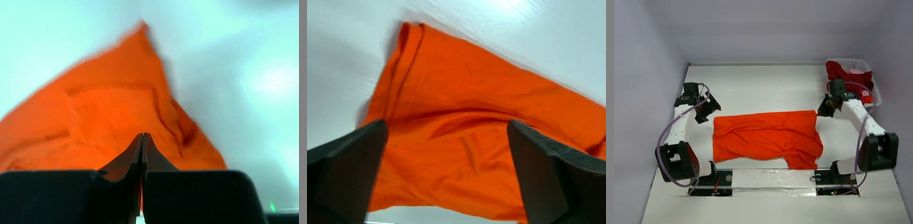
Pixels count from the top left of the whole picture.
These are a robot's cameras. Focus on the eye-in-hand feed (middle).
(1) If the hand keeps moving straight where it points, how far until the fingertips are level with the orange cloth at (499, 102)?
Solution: Around 4.1 inches to go.
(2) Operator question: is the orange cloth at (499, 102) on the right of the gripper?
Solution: yes
